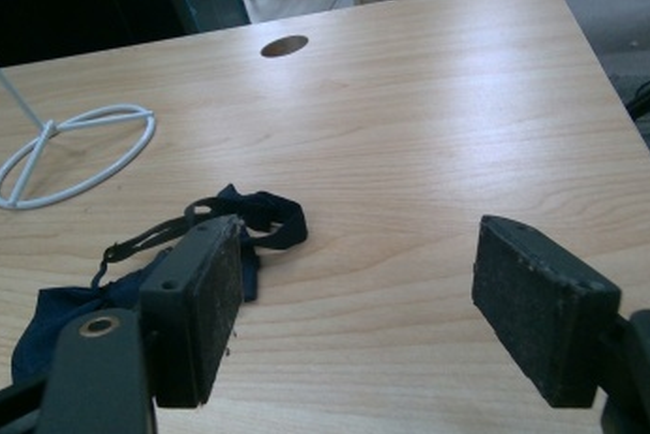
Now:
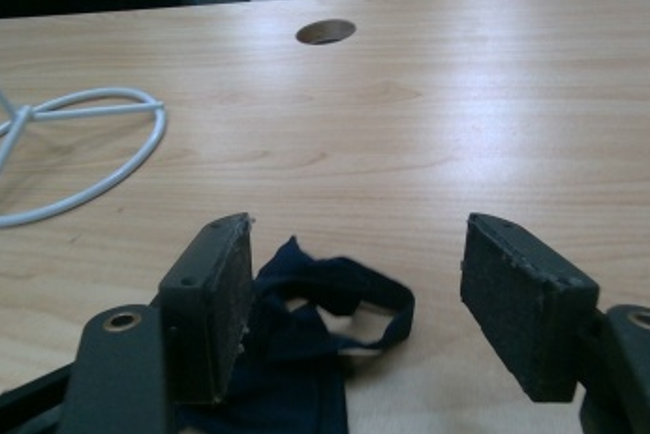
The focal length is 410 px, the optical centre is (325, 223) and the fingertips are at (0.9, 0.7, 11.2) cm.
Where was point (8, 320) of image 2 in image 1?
[42, 261]
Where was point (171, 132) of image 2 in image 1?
[159, 132]
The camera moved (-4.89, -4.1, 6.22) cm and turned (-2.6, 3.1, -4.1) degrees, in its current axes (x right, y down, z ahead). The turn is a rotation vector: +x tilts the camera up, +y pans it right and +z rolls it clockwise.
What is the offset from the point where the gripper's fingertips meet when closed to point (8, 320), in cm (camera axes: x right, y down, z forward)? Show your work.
Same point in image 1: (42, 261)
Lens distortion: small
With the camera's turn undone = (42, 261) rotated by (2.6, -3.1, 4.1) degrees = (7, 222)
Parallax in y = 222 − 320 = -98 px
Pixels from centre = 222 − 223 = -1 px
Depth = (focal length × move down − pixels from centre × move ahead) / parallax = (410 × (-4.1) − (-1) × 6.22) / (-98) = (-1681 − (-6.22)) / (-98) = -1674.78 / (-98) = 17.1 cm
Right of the camera ≈ -13.4 cm
Down from the camera ≈ 4.1 cm
Offset = (right, down, depth) − fingertips = (-13.4, 4.1, 17.1) − (0.9, 0.7, 11.2) = (-14.3, 3.4, 5.9) cm
If I closed now, would that point be between the fingertips? no
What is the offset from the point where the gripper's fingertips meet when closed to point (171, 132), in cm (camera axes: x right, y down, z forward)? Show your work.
Same point in image 1: (159, 132)
Lens distortion: small
With the camera's turn undone = (159, 132) rotated by (2.6, -3.1, 4.1) degrees = (138, 97)
Parallax in y = 97 − 132 = -35 px
Pixels from centre = 97 − 223 = -126 px
Depth = (focal length × move down − pixels from centre × move ahead) / parallax = (410 × (-4.1) − (-126) × 6.22) / (-35) = (-1681 − (-783.72)) / (-35) = -897.28 / (-35) = 25.6 cm
Right of the camera = (x − centre x) × depth / focal length = (171 − 325) × 25.6 / 410 = -9.6 cm
Down from the camera = (y − centre y) × depth / focal length = (132 − 223) × 25.6 / 410 = -5.7 cm
Offset = (right, down, depth) − fingertips = (-9.6, -5.7, 25.6) − (0.9, 0.7, 11.2) = (-10.5, -6.4, 14.4) cm
If I closed now, would that point be between the fingertips? no
